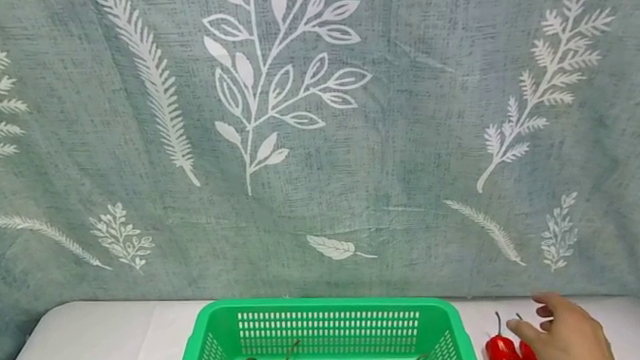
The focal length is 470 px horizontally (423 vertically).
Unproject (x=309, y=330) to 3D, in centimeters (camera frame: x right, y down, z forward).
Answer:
(-1.5, 23.8, 64.7)

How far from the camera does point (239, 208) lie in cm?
62.2

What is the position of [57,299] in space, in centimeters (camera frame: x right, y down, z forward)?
(-42.2, 21.4, 75.0)

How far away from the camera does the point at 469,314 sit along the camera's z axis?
0.727 meters

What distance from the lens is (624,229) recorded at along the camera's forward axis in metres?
0.634

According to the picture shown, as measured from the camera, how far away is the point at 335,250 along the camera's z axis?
0.656 meters

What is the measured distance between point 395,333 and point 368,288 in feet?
0.327

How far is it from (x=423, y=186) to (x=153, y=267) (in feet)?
1.413

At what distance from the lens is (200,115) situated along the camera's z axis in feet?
1.705

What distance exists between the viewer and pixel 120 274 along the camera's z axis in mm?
727

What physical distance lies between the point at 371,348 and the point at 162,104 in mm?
455

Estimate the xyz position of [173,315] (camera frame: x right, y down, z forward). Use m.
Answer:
(-0.233, 0.238, 0.729)

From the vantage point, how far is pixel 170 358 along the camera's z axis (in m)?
0.660

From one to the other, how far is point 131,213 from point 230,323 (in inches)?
8.44

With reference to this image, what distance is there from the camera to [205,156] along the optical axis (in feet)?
1.843

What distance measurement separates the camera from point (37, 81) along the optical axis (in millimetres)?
516
